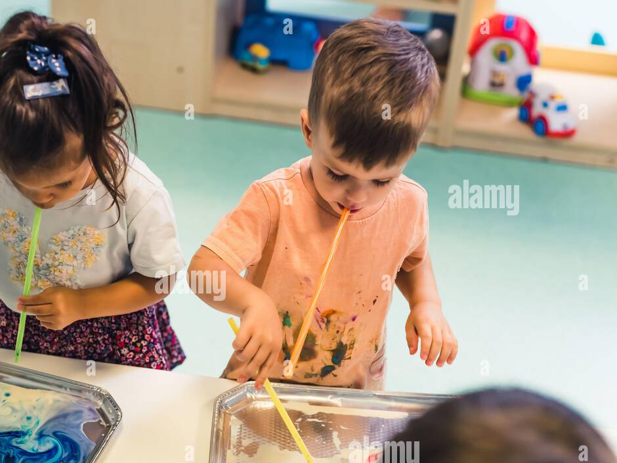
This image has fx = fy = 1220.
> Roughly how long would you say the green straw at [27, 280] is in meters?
0.18
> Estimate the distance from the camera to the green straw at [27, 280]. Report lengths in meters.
1.47
